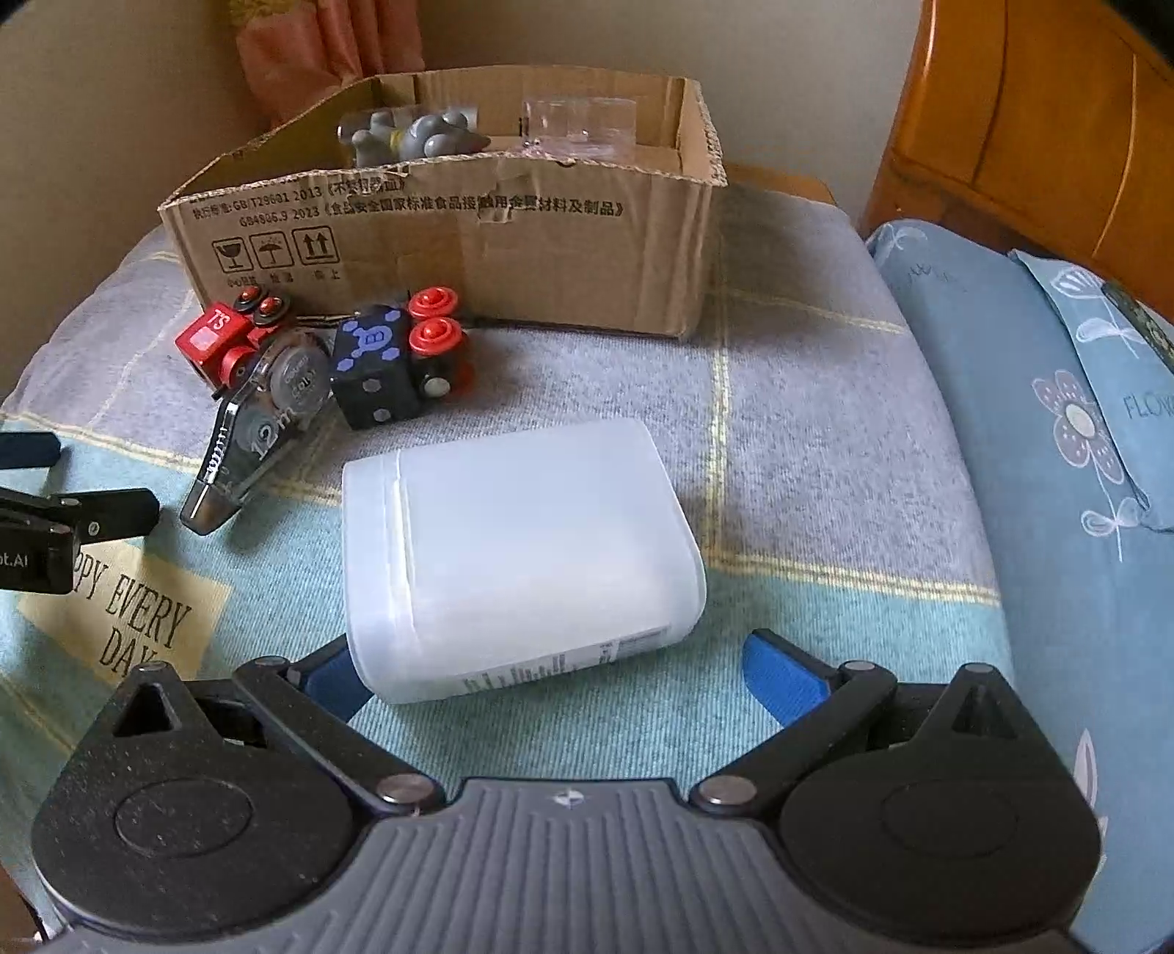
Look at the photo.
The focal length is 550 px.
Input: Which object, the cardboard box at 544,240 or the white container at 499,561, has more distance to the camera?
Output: Farther: the cardboard box
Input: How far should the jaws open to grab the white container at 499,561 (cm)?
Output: It's about 7.8 centimeters across.
